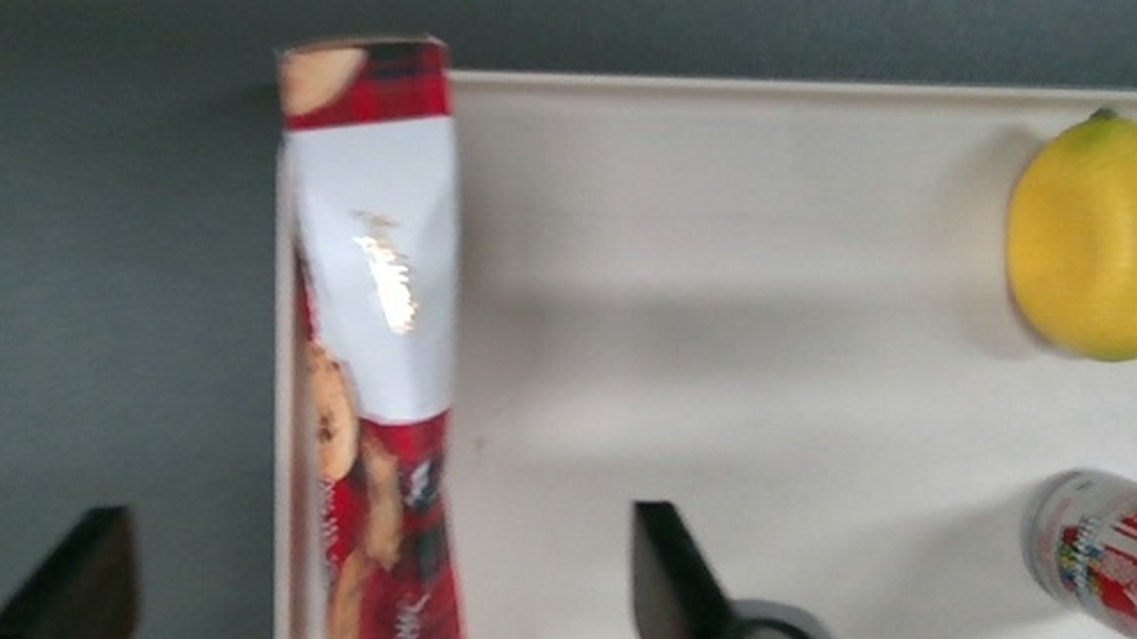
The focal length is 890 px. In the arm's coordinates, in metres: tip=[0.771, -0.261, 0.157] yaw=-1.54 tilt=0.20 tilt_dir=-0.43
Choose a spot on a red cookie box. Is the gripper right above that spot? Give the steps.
Red cookie box: pixel (377, 422)
Going straight down, the gripper lands at: (372, 461)
Offset right in the picture ≈ 0.001 m
Offset up in the picture ≈ 0.009 m
Picture right, in the arm's axes = (cos(yaw), sin(yaw)) = (cos(-1.54), sin(-1.54)) = (0.031, -1.000)
Picture up, in the arm's axes = (-sin(yaw), cos(yaw)) = (1.000, 0.031)
Move = offset right × picture right + offset up × picture up = 0.001 × (0.031, -1.000) + 0.009 × (1.000, 0.031) = (0.009, -0.001) m
New position = tip + move = (0.771, -0.261) + (0.009, -0.001) = (0.780, -0.262) m
Length of the move = √(0.009² + (-0.001)²) = 0.009 m
Lined up (within 0.02 m)? 0.009 < 0.02, so yes
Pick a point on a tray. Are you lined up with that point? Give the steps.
Tray: pixel (734, 399)
Going straight down, the gripper lands at: (372, 461)
Offset right in the picture ≈ 0.136 m
Offset up in the picture ≈ -0.011 m (as if seen from straight overhead; perspective puts the point's pixel above the landing spot)
Picture right, in the arm's axes = (cos(yaw), sin(yaw)) = (cos(-1.54), sin(-1.54)) = (0.031, -1.000)
Picture up, in the arm's axes = (-sin(yaw), cos(yaw)) = (1.000, 0.031)
Move = offset right × picture right + offset up × picture up = 0.136 × (0.031, -1.000) + (-0.011) × (1.000, 0.031) = (-0.007, -0.136) m
New position = tip + move = (0.771, -0.261) + (-0.007, -0.136) = (0.764, -0.397) m
Length of the move = √((-0.007)² + (-0.136)²) = 0.136 m
Lined up (within 0.02 m)? 0.136 ≥ 0.02, so no
